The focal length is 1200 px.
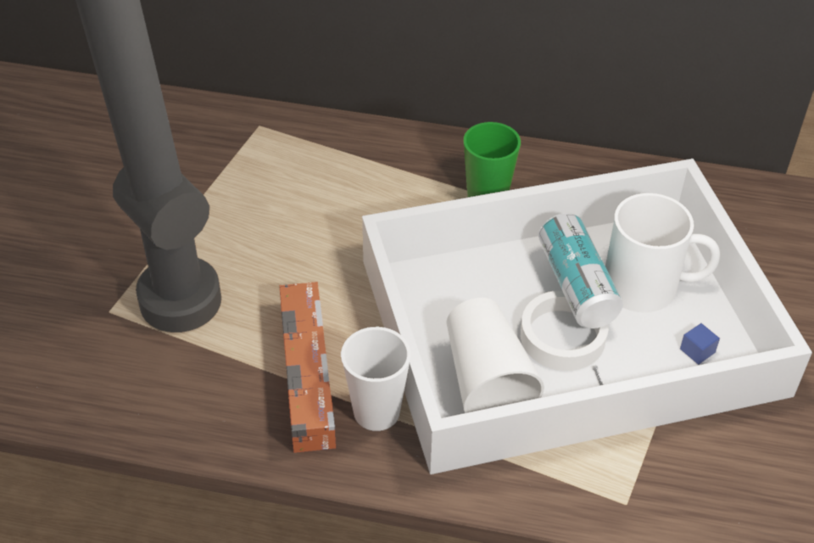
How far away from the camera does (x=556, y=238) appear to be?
4.366 feet

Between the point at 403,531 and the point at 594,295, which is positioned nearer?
the point at 594,295

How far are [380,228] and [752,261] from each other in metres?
0.410

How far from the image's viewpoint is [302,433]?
1.201 meters

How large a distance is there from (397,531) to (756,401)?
92.3 centimetres

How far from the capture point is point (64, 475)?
2117 millimetres

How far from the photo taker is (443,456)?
119.1cm

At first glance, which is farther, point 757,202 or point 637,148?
point 637,148

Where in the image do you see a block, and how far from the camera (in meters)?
[699, 343], 1.287 meters

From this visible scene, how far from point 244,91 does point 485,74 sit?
1.304 feet

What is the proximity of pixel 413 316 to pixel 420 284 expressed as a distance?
1.89 inches

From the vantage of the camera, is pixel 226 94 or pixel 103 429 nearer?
pixel 103 429

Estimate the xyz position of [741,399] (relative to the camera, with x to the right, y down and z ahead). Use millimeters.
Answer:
(349, 133, 1255)

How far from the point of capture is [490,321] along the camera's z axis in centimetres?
124.2

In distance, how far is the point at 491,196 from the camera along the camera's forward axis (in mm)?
1372

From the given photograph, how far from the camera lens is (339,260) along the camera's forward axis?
4.611ft

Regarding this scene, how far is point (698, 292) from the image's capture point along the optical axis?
1.373m

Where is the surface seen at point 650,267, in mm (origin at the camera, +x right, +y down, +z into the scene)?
(263, -4, 1297)

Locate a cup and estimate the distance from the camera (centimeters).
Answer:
(376, 362), 124.0 centimeters
